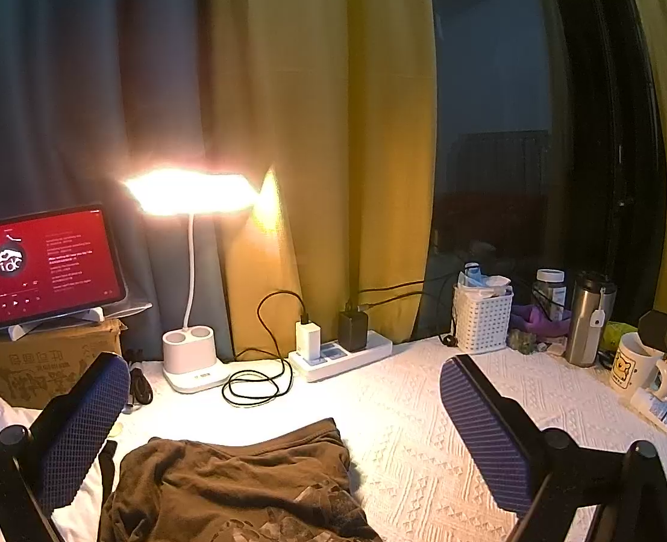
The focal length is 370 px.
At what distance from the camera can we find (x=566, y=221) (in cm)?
94.5

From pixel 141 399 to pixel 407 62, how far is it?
67.7 centimetres

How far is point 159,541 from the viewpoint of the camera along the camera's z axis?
0.255 metres

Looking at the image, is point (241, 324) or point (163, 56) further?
point (241, 324)

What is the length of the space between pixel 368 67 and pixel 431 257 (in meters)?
0.355

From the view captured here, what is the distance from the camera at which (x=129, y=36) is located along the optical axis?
0.400 meters

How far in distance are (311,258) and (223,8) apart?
0.435 meters

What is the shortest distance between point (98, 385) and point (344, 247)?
0.587 meters

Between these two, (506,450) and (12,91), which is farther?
(12,91)

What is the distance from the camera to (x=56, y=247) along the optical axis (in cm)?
45.0

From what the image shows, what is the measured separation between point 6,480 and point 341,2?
0.687 meters

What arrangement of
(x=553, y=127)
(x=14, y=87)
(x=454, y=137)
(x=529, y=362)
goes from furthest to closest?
1. (x=553, y=127)
2. (x=454, y=137)
3. (x=529, y=362)
4. (x=14, y=87)

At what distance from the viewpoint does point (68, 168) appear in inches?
18.81

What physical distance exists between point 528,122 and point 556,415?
0.834 meters

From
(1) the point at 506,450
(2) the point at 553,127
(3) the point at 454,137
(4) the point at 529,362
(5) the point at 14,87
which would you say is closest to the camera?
(1) the point at 506,450

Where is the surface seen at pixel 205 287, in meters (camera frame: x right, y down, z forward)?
(-0.212, 0.029, 0.591)

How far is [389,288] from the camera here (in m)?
0.639

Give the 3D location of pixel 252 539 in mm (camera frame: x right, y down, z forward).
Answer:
(-64, 246, 264)

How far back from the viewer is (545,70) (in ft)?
2.916

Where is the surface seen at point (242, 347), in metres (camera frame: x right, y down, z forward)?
(-0.167, 0.144, 0.666)

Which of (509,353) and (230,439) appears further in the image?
(509,353)

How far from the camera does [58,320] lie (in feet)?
1.407

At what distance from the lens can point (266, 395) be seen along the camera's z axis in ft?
1.834
